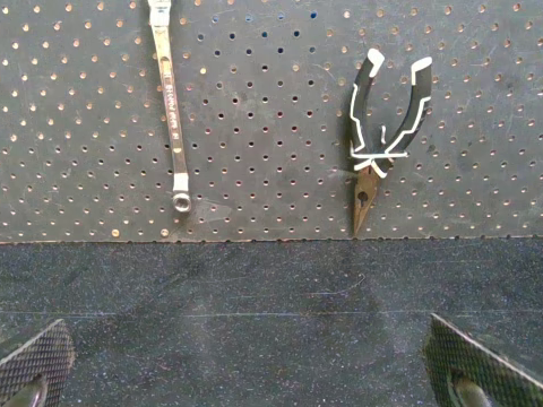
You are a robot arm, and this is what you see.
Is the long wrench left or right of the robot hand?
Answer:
Left
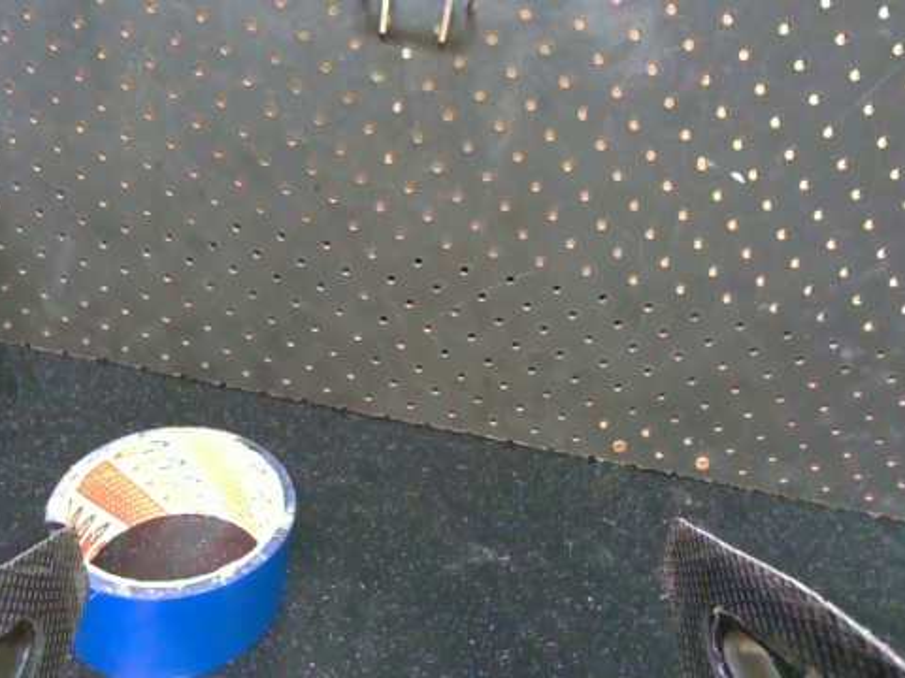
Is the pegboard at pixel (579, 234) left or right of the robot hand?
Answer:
Right
